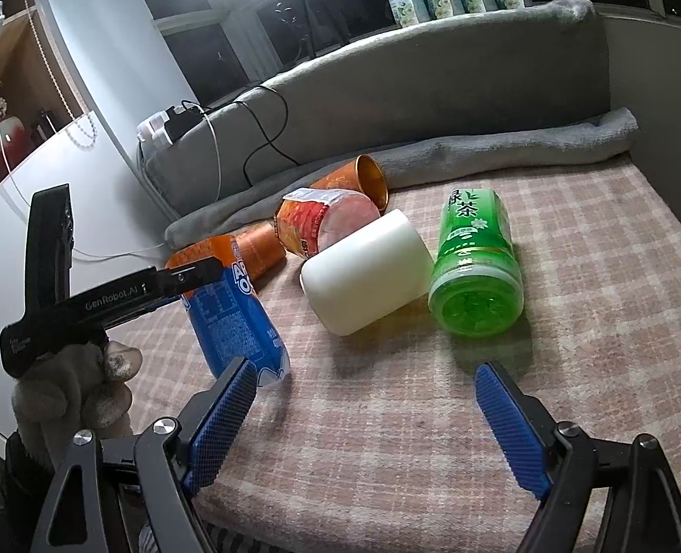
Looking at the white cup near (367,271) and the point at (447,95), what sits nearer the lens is the white cup near (367,271).
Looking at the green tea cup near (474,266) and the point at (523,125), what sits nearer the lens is the green tea cup near (474,266).
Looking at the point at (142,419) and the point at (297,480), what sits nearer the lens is the point at (297,480).
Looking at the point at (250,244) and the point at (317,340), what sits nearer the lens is the point at (317,340).
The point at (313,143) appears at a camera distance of 17.6 inches.
